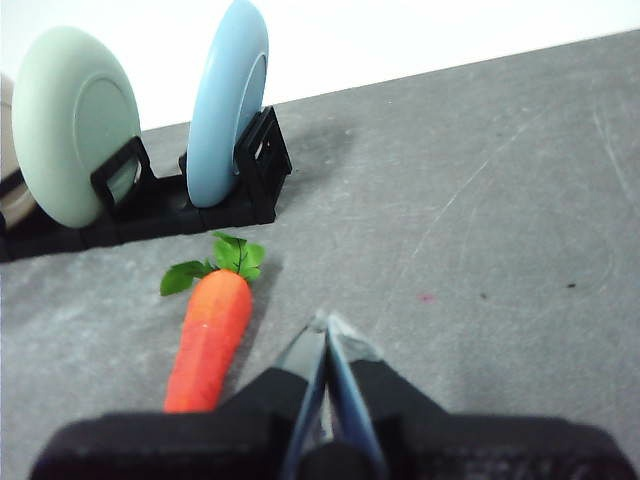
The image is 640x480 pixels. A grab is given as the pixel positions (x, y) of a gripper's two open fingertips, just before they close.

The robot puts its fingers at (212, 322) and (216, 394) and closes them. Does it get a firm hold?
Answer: No

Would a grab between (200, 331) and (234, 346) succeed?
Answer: No

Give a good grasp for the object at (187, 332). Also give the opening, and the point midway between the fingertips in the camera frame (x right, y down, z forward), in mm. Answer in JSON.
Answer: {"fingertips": [[176, 325], [263, 353]], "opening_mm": 82, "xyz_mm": [-75, 68, 306]}

